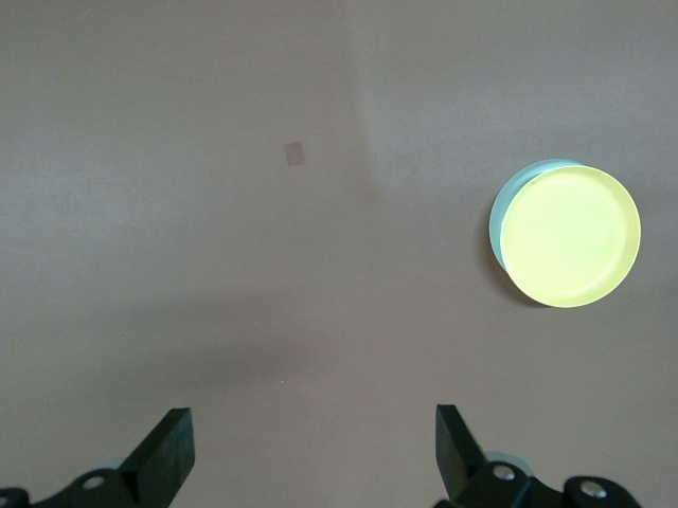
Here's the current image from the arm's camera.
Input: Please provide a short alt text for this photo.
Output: A robot gripper is positioned over a plain greyish surface with round yellow and blue dishware on the right.
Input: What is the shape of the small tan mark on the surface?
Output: The small tan mark is roughly square.
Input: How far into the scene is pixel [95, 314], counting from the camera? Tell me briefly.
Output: Somewhere near 57.3cm.
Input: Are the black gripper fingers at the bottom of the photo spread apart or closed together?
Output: Spread apart
